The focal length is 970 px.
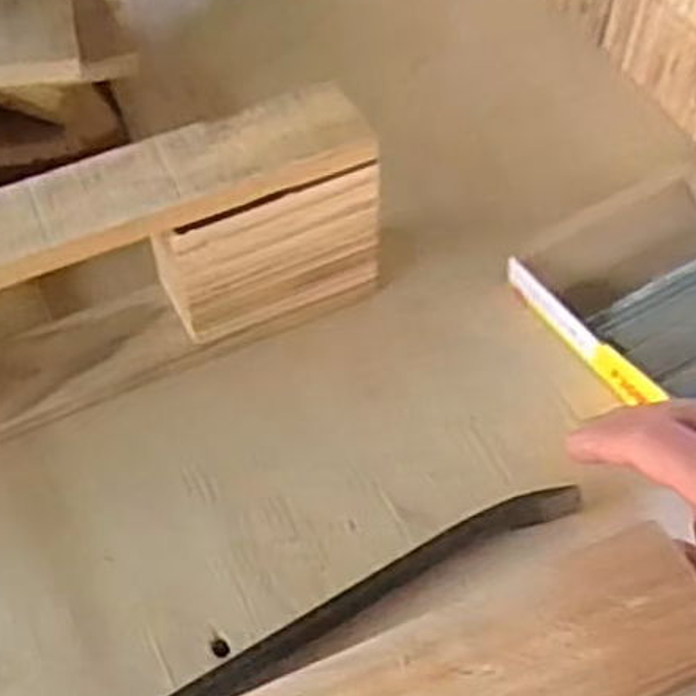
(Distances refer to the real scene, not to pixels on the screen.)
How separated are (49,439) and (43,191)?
0.455ft

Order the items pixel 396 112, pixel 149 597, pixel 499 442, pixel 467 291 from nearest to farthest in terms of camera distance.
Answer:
pixel 149 597
pixel 499 442
pixel 467 291
pixel 396 112

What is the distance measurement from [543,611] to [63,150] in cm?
44.0

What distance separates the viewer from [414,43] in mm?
744

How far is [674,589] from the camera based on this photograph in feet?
1.213

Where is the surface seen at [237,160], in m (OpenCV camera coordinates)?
(-0.057, -0.094, 0.511)

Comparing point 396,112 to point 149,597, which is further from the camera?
point 396,112

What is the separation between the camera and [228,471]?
532 millimetres

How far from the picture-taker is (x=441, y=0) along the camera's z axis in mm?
777

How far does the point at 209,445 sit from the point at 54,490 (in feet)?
0.294

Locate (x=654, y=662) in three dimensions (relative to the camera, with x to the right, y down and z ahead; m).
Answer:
(0.111, 0.115, 0.354)

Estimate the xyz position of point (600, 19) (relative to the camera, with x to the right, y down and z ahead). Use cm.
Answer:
(17.4, -22.5, 73.7)

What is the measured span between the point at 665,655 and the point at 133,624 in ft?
0.844

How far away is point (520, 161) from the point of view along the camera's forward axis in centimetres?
66.6

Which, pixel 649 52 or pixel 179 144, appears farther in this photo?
pixel 649 52

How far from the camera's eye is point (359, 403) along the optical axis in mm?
559

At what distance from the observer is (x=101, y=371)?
566mm

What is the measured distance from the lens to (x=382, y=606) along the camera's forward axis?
1.581 feet

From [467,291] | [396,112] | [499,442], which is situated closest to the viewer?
[499,442]

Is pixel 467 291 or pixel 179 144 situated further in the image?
pixel 467 291

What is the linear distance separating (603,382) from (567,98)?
229 millimetres

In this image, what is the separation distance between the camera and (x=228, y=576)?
1.622 feet

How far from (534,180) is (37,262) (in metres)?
0.330
